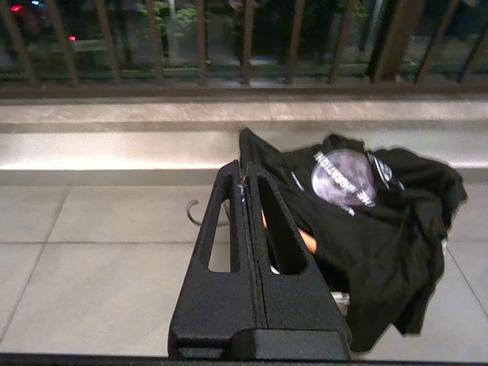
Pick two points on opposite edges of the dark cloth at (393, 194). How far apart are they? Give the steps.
True size ≈ 27.5 cm
Opposite edges: (316, 240), (444, 164)
Apparent size = √((444 − 316)² + (240 − 164)²) = 149 px
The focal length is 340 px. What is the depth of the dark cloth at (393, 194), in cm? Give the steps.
Depth = focal length × true size / apparent size = 340 × 27.5 / 149 = 62.8 cm
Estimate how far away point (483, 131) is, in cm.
95.1
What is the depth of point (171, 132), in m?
1.005
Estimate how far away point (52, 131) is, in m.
0.977
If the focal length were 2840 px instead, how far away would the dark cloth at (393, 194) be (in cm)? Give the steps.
Depth = focal length × true size / apparent size = 2840 × 27.5 / 149 = 524.2 cm
